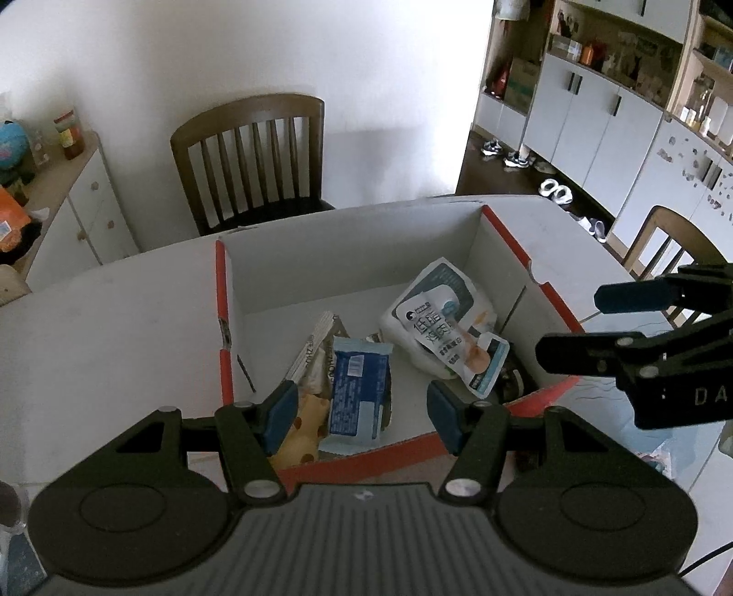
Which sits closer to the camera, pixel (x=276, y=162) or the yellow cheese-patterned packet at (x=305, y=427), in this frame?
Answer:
The yellow cheese-patterned packet at (x=305, y=427).
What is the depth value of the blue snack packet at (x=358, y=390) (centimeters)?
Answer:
27.0 cm.
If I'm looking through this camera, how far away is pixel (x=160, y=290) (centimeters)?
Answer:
38.0 cm.
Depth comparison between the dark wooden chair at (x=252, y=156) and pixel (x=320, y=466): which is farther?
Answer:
The dark wooden chair at (x=252, y=156).
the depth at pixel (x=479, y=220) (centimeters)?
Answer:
35.6 cm.
